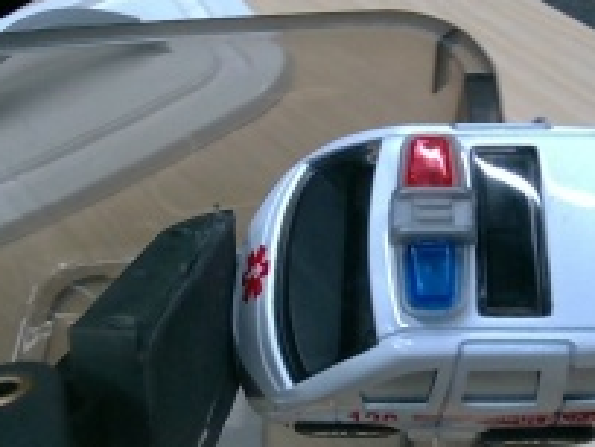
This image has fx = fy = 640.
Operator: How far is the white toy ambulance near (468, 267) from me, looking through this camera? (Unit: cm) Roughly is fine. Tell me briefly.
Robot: Somewhere near 7 centimetres.
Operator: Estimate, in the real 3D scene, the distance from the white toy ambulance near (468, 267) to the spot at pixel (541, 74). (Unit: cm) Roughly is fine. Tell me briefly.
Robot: My estimate is 33 centimetres.
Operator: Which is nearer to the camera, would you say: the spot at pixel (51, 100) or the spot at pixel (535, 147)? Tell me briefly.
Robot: The spot at pixel (535, 147) is closer.
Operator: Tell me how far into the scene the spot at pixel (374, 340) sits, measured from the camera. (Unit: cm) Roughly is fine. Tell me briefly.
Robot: Close to 8 centimetres.
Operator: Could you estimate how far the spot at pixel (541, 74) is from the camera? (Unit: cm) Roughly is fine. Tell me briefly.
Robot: It's about 36 centimetres away.
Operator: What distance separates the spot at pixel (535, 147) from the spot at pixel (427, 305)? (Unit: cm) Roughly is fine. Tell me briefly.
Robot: It comes to 3 centimetres.
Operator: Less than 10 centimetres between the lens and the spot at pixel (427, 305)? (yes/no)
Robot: Yes.
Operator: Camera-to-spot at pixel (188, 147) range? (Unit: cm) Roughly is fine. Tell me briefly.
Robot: Somewhere near 37 centimetres.
